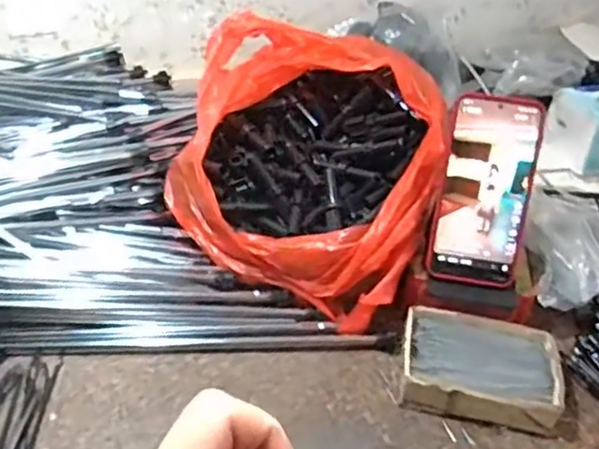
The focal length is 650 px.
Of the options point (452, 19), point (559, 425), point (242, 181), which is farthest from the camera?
point (452, 19)

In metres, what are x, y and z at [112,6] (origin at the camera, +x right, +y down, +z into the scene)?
(-0.234, -0.273, 0.809)

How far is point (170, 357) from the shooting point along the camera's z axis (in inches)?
22.43

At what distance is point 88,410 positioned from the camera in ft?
1.712

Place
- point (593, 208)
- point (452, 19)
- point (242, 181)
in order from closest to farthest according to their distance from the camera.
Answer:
point (242, 181), point (593, 208), point (452, 19)

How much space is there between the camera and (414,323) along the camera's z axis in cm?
57.9

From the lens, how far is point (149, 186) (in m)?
0.686

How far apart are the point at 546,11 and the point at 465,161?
47.6cm

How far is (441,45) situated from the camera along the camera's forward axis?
0.799 meters

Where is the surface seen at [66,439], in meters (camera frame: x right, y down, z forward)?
(-0.179, 0.165, 0.499)

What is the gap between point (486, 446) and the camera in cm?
52.4

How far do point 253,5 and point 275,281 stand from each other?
0.417 meters

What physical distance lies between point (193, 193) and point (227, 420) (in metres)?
0.428

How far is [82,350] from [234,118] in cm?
27.2

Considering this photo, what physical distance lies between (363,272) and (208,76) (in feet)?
0.813

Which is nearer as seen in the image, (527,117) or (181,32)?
(527,117)

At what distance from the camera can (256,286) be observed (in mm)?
599

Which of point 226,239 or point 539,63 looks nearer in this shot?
point 226,239

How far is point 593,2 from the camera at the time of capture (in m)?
0.916

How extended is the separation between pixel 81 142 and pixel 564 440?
1.796 feet

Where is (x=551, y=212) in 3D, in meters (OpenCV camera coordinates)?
(0.249, -0.011, 0.637)

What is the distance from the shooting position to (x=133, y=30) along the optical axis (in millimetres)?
830

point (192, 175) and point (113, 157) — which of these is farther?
point (113, 157)
